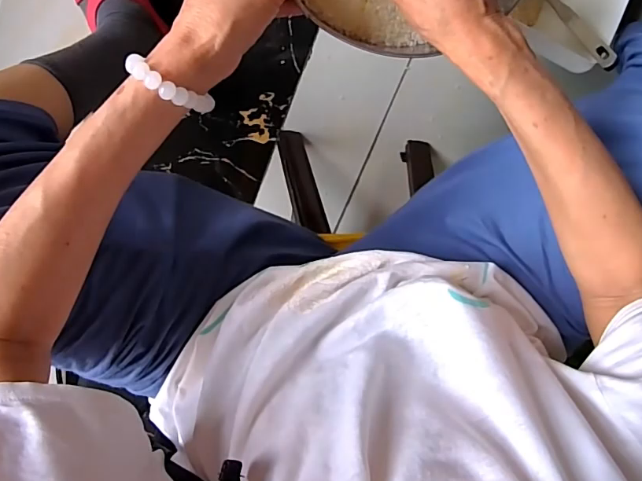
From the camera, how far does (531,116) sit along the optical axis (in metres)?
0.27

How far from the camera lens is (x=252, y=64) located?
1.971 ft

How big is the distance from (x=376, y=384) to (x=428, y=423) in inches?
1.58

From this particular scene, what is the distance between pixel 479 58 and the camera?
26.1cm

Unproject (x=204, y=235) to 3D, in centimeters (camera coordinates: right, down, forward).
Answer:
(-9.5, -0.3, 39.0)

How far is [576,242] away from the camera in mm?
301

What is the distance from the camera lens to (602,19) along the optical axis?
0.44 metres

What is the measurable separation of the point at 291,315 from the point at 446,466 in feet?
0.48

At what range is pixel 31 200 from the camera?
229 millimetres

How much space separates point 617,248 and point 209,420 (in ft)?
0.96

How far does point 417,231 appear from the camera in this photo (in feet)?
1.39

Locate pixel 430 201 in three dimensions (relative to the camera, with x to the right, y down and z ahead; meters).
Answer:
(0.101, -0.035, 0.436)

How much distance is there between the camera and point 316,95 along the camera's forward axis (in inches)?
24.77

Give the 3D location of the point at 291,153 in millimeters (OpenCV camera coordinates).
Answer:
(-38, -114, 624)

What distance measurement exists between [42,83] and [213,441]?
0.31 m

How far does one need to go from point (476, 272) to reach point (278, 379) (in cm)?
17.0

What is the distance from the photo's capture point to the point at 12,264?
0.720 feet
